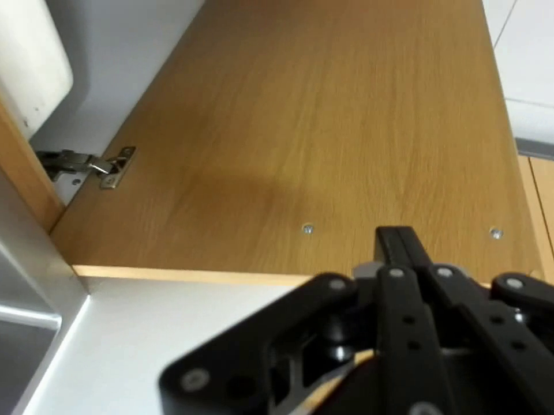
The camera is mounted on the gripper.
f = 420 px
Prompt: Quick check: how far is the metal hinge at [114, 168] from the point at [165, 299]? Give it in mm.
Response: Straight line: 154 mm.

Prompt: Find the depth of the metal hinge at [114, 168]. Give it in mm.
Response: 479 mm from the camera.

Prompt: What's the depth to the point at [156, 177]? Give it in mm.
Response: 465 mm from the camera.

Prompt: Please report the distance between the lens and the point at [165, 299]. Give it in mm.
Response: That's 480 mm.

